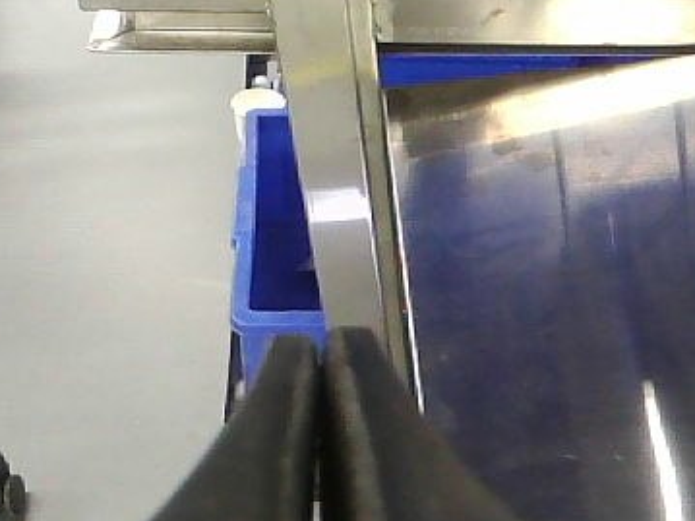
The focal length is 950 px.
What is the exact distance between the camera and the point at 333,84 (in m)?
0.630

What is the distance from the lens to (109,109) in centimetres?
209.0

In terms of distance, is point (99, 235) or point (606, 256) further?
point (99, 235)

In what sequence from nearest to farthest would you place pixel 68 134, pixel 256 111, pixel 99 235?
pixel 256 111, pixel 99 235, pixel 68 134

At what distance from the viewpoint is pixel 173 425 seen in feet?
4.655

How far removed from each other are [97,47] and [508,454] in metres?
0.456

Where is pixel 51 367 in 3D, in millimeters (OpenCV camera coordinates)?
(-466, 167, 1531)

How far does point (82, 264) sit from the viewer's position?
67.30 inches

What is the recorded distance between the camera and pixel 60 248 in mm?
1743

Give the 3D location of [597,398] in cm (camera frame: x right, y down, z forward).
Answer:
(10.7, 5.8, 42.5)

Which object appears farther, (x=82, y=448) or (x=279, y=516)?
(x=82, y=448)

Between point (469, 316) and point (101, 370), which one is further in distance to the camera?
point (101, 370)

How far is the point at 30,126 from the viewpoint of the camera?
6.791ft

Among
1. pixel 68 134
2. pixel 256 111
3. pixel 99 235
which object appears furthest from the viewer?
pixel 68 134

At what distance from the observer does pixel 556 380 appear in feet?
1.426

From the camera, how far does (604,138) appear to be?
0.566 meters

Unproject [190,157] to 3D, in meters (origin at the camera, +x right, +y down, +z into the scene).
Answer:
(-0.315, -0.206, 1.913)

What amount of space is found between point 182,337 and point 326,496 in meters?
1.462

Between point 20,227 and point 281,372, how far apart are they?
180.9cm

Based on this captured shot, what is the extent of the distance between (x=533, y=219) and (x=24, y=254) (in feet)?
4.617

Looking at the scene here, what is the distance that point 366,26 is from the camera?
605 mm

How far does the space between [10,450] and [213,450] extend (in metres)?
1.431

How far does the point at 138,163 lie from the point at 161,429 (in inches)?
26.93
